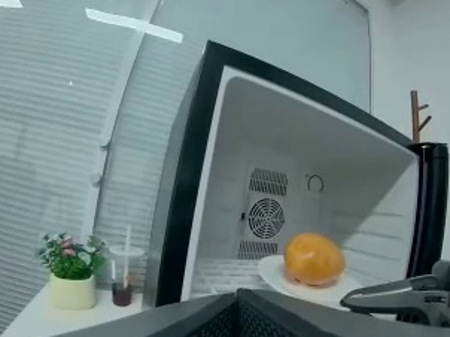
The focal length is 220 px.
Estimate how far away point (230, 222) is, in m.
0.418
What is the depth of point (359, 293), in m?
0.207
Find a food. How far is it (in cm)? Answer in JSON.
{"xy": [313, 260], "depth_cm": 26.6}
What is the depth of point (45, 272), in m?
0.503
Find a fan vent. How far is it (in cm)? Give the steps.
Position in the image: (267, 216)
Endpoints: (266, 199), (266, 237)
Span in the image = 237 − 199 = 38 px
True span ≈ 7.9 cm
Depth = focal length × true span / span in the image = 220 × 7.9 / 38 = 45.7 cm
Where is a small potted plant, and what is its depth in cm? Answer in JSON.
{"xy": [72, 263], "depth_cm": 44.3}
